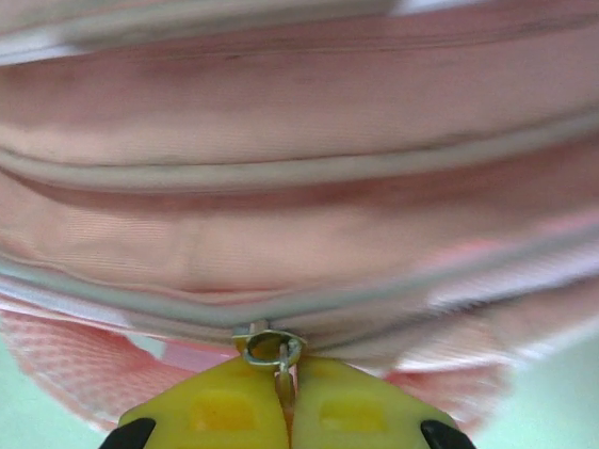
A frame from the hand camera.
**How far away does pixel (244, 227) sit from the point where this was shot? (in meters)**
Looks like 0.103 m.

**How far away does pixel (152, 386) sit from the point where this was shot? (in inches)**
Its depth is about 4.5 in.

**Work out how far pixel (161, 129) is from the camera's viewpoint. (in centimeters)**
Roughly 10.7 cm.

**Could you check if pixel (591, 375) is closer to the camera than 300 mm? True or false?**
true

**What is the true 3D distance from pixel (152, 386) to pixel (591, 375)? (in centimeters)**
About 13.5 cm, straight-line.

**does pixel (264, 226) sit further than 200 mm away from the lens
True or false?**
false

